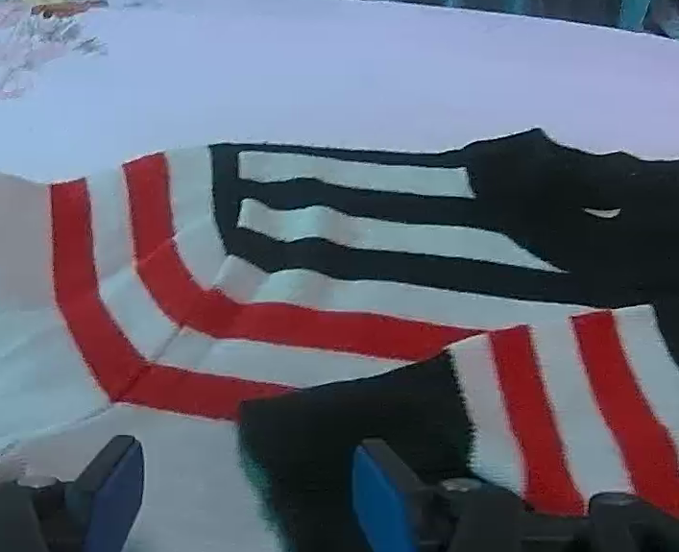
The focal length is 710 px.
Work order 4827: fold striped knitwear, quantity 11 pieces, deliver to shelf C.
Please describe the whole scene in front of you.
A knitted garment with red, white and black stripes is spread out on a pale surface, with a dark section folded across the front. Two gripper fingers with blue pads reach in from the bottom of the view.
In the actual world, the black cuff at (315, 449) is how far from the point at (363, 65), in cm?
27.5cm
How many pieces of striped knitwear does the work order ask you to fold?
The work order asks for 11 pieces to be folded.
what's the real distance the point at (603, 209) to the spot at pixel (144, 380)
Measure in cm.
21.2cm
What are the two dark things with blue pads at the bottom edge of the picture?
Your gripper's fingers
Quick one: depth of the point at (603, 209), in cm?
31.0cm
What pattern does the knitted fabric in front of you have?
Red, white and black stripes
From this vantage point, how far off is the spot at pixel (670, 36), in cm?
128.0cm
